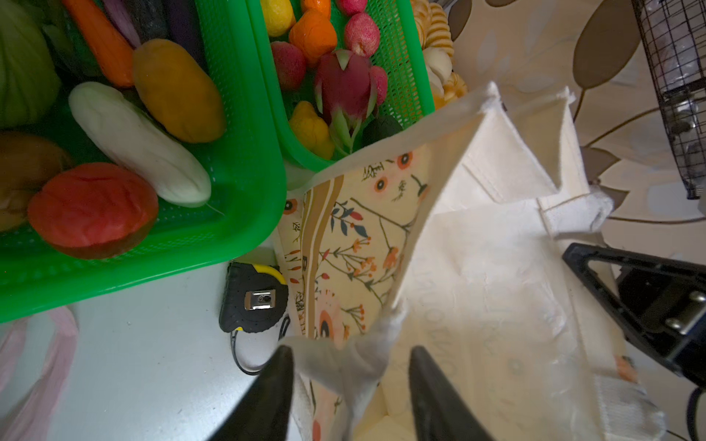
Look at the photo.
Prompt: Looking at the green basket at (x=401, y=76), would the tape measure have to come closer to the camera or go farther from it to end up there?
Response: farther

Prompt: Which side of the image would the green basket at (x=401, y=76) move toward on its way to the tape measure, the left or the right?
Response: left

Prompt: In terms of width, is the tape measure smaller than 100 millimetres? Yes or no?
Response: yes

